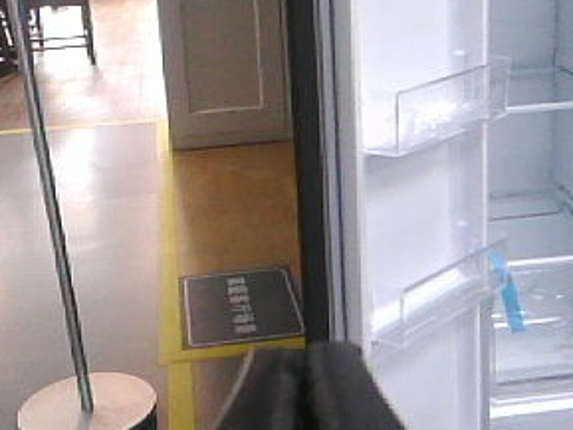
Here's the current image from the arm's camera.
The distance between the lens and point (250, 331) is 2.4 m.
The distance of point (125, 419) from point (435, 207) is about 0.8 m.
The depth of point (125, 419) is 2.0 m.
